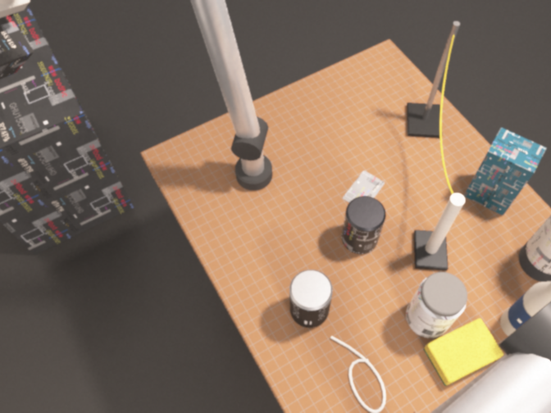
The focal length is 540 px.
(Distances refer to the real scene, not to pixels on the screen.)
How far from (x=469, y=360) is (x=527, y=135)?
1.390 metres

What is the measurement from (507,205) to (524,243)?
0.279ft

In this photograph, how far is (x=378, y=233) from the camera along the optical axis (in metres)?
0.998

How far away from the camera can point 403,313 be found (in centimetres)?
99.9

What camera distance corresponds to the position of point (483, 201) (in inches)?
42.97

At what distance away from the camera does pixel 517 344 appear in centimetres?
48.5

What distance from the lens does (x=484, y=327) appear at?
94.6 centimetres

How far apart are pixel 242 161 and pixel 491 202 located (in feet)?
1.684

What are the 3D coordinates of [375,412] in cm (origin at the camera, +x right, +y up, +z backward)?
(17.0, -35.2, -91.1)

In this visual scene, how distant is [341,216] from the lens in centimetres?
110.2

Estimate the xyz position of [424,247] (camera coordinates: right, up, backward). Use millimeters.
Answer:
(292, -81, -1046)

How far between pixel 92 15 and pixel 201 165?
5.248ft

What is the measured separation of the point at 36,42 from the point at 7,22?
2.459ft

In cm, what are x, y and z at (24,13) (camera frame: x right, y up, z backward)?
(-76.5, 58.8, -165.7)

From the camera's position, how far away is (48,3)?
2.465 m

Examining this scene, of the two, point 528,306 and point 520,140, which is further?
point 520,140

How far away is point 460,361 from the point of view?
36.17 inches

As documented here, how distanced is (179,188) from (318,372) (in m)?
0.477

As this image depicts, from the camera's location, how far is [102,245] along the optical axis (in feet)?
6.105
